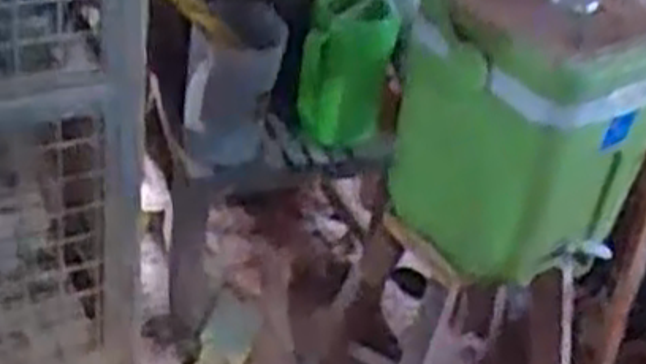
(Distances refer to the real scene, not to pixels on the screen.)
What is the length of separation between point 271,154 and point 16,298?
1.455 feet

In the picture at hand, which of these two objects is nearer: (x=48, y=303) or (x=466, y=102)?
(x=466, y=102)

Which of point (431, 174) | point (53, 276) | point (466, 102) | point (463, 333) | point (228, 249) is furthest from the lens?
point (228, 249)

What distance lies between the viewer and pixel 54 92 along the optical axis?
143.8cm

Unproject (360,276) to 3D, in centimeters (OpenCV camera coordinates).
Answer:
(6.5, 16.4, 199.5)

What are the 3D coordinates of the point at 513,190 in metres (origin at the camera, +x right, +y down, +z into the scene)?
(0.232, 0.011, 1.402)

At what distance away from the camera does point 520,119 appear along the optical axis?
1.32 meters

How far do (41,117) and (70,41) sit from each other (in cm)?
12.3

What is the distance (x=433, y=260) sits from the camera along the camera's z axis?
155.6cm

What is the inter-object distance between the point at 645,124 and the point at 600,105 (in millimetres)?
111

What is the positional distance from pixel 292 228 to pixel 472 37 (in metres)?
1.00

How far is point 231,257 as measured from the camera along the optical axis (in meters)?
2.20

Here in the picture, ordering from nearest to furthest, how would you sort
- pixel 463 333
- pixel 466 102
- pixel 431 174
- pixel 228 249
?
1. pixel 466 102
2. pixel 431 174
3. pixel 463 333
4. pixel 228 249

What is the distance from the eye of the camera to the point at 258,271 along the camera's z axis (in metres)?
2.05

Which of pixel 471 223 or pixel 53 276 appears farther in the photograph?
pixel 53 276

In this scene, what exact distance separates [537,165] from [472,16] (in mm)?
197

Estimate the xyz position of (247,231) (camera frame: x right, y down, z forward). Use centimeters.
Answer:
(-14.9, 9.9, 224.8)

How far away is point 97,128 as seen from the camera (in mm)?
1528

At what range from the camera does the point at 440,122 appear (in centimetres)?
143.4

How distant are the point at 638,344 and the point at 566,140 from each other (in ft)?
2.72

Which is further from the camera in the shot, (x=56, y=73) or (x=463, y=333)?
(x=463, y=333)

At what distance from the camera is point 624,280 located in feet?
6.85

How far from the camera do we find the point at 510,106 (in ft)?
4.31
